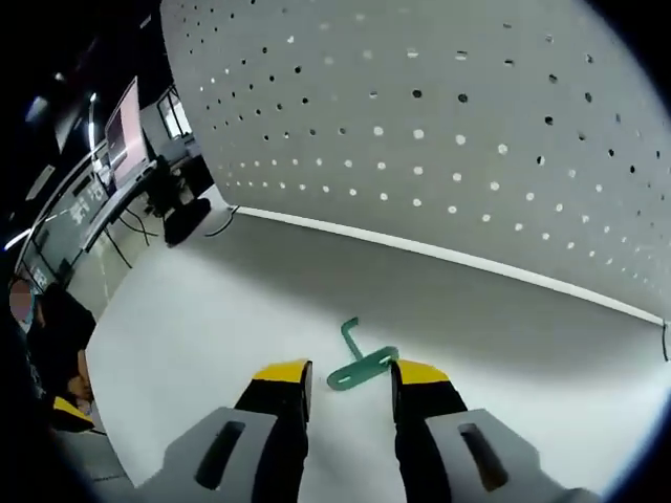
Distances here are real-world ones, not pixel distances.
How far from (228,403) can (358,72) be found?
23.4 centimetres

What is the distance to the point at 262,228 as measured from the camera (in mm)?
245

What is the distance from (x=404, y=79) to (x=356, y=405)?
190 millimetres

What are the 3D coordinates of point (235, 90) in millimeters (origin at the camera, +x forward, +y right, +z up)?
(133, -99, 145)

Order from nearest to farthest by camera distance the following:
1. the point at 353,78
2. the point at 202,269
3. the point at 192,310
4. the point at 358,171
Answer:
the point at 353,78 < the point at 358,171 < the point at 192,310 < the point at 202,269

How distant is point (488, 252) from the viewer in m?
0.149

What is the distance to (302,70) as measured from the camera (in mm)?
106

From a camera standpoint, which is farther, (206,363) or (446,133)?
(206,363)

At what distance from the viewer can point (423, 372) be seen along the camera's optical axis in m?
0.088

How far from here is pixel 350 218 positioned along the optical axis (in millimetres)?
195

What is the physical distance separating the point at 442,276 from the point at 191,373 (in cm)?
22.5

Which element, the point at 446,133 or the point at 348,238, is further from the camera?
the point at 348,238

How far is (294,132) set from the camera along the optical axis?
0.489ft

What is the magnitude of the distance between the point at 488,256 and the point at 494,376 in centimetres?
9.2

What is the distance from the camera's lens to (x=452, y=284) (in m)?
0.158

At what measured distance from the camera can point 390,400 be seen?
11.1cm

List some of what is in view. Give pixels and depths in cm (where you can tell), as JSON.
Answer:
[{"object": "mounting plate", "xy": [440, 136], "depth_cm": 10.7}, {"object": "bench", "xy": [210, 314], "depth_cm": 17.2}, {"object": "monitor", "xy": [126, 131]}, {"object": "green hook assembly", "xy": [360, 365], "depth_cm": 12.2}]

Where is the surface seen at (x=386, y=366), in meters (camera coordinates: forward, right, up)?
(0.123, 0.023, -0.067)
